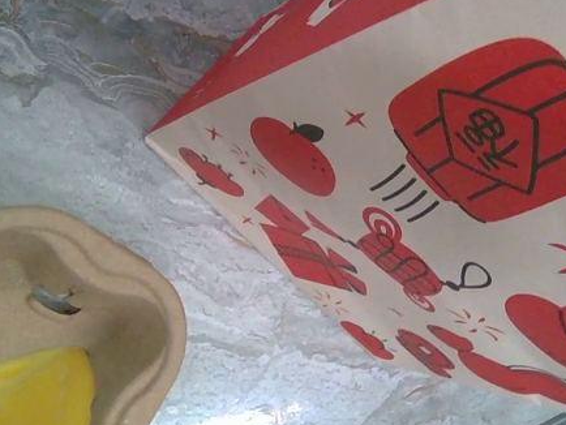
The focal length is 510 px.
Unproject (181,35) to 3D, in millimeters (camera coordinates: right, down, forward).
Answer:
(-56, -98, 286)

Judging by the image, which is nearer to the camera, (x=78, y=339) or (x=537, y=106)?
(x=537, y=106)

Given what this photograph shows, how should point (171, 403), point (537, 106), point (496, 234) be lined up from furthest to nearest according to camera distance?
point (171, 403) → point (496, 234) → point (537, 106)

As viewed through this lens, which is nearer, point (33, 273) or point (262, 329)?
point (33, 273)

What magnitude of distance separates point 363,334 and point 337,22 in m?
0.216

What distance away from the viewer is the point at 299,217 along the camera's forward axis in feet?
0.751

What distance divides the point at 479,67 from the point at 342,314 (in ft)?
0.730

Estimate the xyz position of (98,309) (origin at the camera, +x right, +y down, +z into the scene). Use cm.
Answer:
(-8.0, 4.2, 23.5)

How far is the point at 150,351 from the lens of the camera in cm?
22.6

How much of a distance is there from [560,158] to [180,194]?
21.0 centimetres

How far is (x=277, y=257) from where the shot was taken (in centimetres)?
29.6

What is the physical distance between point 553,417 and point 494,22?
0.461m

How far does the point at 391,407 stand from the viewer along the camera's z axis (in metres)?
0.351

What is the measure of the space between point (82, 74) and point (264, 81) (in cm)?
13.5

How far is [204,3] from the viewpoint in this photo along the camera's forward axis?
11.56 inches

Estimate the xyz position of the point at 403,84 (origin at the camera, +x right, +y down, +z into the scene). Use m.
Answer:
(0.030, -0.032, 0.124)

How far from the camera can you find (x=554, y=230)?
12.8 centimetres

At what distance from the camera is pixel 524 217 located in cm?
13.1

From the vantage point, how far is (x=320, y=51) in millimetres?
137

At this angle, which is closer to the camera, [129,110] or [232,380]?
[129,110]

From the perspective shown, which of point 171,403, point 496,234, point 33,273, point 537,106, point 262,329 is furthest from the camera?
point 262,329

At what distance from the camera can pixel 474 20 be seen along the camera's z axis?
99 mm

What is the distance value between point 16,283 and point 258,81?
0.479ft
